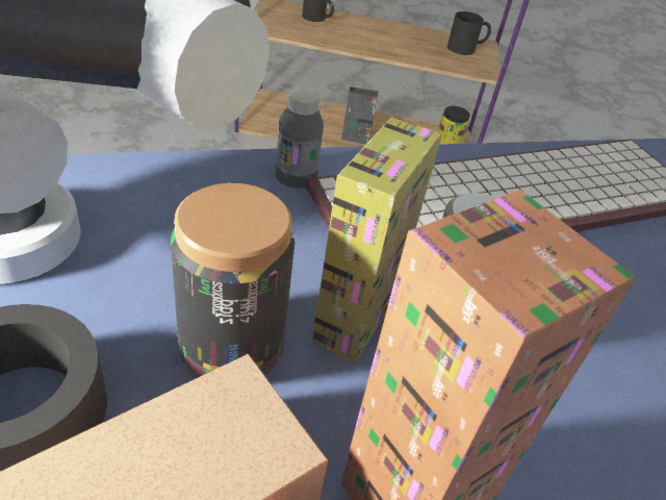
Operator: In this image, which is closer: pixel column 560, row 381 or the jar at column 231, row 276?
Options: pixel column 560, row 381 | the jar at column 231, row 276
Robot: pixel column 560, row 381
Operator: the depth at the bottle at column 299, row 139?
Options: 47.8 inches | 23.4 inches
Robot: 23.4 inches
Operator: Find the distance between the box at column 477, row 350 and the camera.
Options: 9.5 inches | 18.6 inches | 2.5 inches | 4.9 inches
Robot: 9.5 inches
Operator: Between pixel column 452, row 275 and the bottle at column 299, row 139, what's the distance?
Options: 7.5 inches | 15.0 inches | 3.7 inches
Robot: 15.0 inches
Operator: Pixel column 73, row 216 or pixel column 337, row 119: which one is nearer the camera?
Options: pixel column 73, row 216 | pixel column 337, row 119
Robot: pixel column 73, row 216
